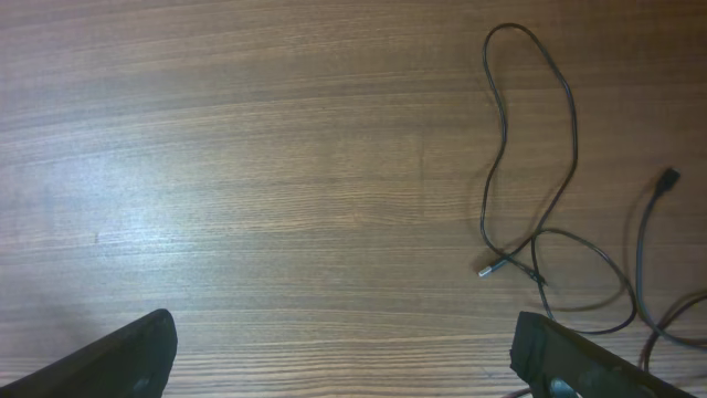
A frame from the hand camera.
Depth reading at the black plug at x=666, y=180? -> about 0.376 m
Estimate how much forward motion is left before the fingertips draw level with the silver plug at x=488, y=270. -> about 0.240 m
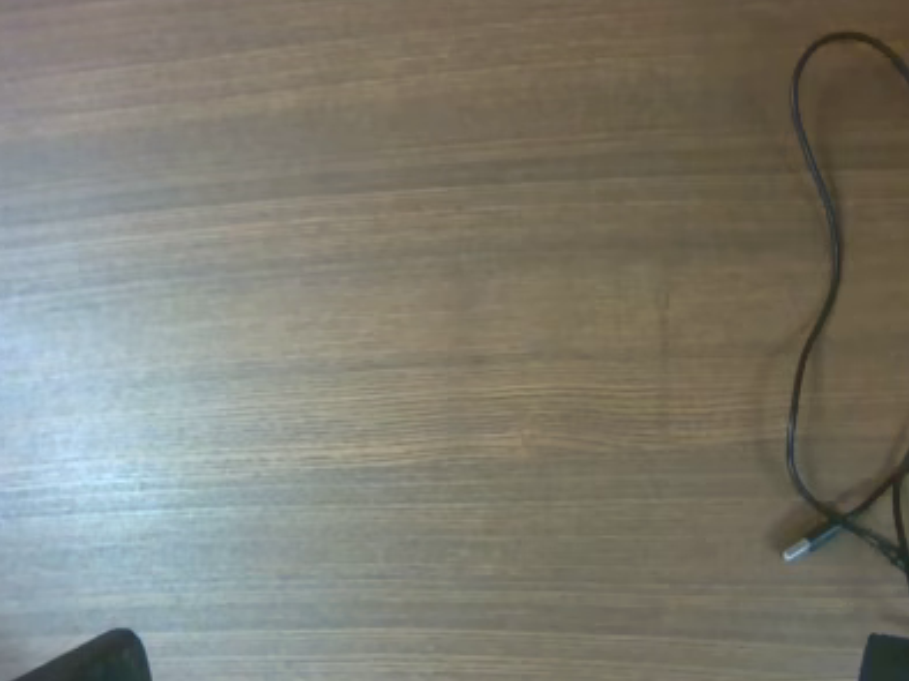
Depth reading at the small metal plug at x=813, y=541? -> about 0.375 m
